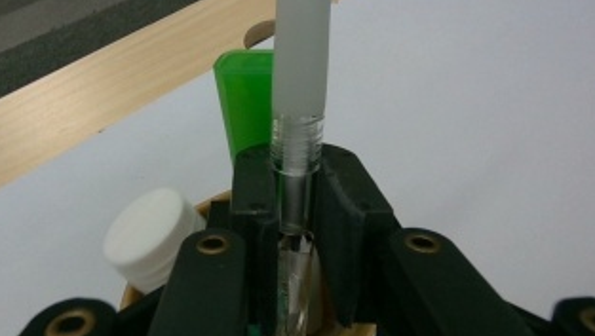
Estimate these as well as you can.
how far away is the spot at (459, 42) from the camera in this shot
[millimetres] A rough figure will do. Digits only. 298
Please report the distance between the lens and the spot at (535, 97). [millimetres] A rough figure will do. Digits only. 270
Looking at this photo, what's the depth of the spot at (386, 61) (millimetres)? A rough figure will do. Digits only. 286
What depth would a depth sensor at the camera report for the spot at (571, 230) (millimetres)? A rough figure will do. Digits only. 221
Which is farther out, the spot at (466, 37) or the spot at (35, 278)? spot at (466, 37)
Compute the depth of the spot at (196, 84) in camera coordinates. [millimetres] A rough figure will do. Digits only. 271
Give me the direct distance from the spot at (35, 278) to the spot at (571, 230). [millimetres] A rough figure will do. Digits only. 269
